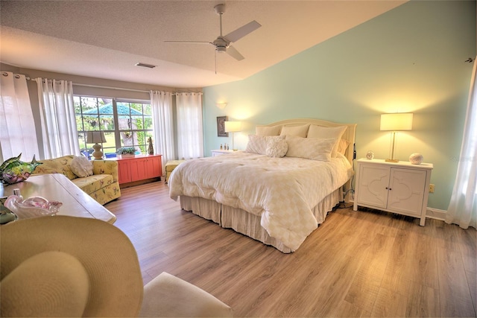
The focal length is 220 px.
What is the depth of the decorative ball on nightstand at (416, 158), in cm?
273.5
